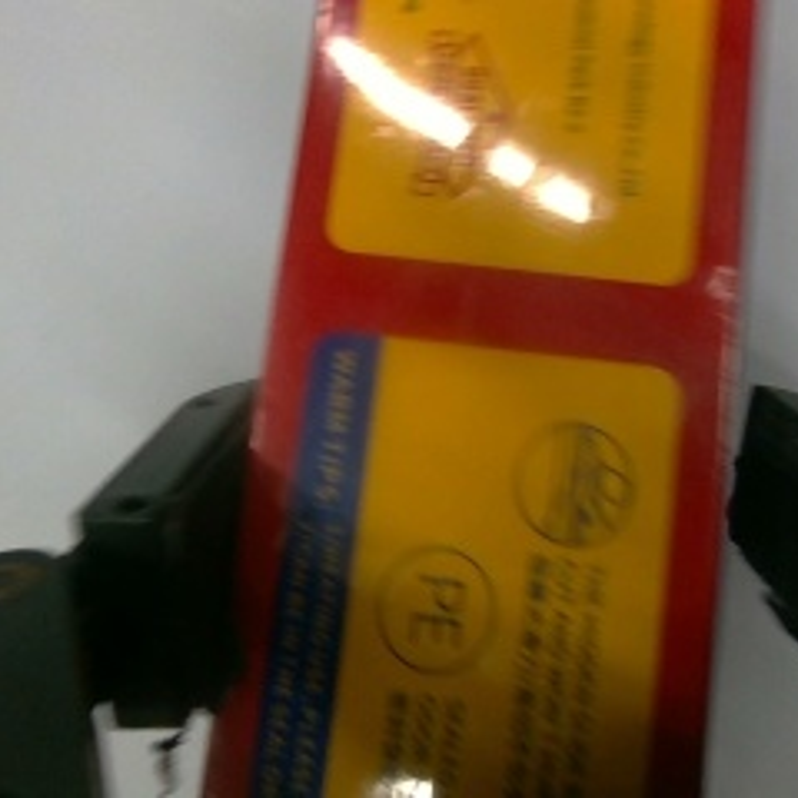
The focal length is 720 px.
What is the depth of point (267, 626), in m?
0.080
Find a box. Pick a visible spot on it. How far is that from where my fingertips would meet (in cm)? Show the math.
Where the fingertips would meet: at (487, 454), depth ≈ 11.2 cm
Box: at (483, 540), depth ≈ 7.8 cm
Forward = object depth − fingertip depth = 7.8 − 11.2 = -3.4 cm
Right of the fingertips ≈ -0.3 cm
Down from the fingertips ≈ 0.7 cm
Distance = √(forward² + right² + down²) = √((-3.4)² + (-0.3)² + 0.7²) = 3.5 cm
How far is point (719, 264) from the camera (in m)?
0.079
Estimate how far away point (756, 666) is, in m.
0.134
